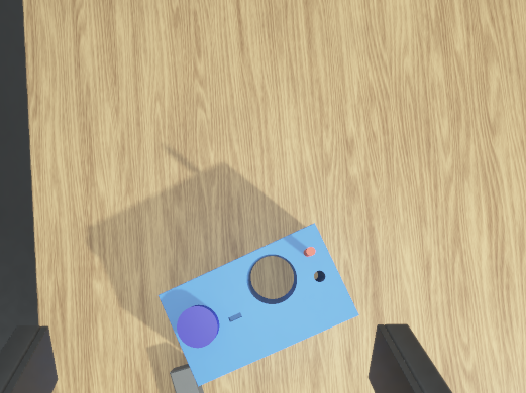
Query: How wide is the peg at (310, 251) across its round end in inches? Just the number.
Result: 0.3
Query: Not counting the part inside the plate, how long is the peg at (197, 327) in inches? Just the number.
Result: 0.6
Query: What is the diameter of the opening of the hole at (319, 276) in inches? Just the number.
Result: 0.4
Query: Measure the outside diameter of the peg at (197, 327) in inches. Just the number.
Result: 1.5
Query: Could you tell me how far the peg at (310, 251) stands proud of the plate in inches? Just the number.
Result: 1.6
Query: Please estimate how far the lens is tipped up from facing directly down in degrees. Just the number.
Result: 9
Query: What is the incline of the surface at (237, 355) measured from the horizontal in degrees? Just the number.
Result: 0
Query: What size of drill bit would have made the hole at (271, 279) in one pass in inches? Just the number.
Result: 1.9
